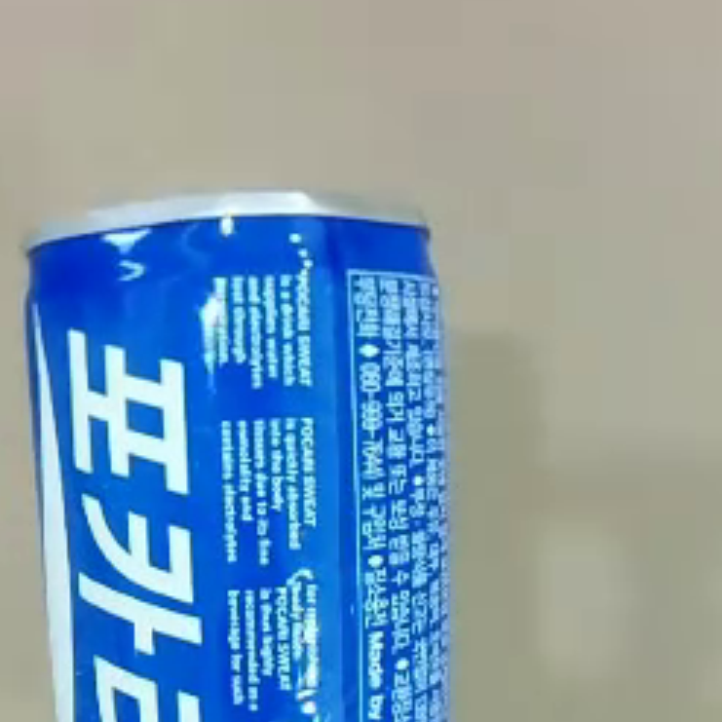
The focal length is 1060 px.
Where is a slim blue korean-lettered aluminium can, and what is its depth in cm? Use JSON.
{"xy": [238, 641], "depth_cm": 10.1}
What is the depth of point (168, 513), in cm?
10.0
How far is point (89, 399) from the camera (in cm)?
10.2
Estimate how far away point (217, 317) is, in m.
0.10
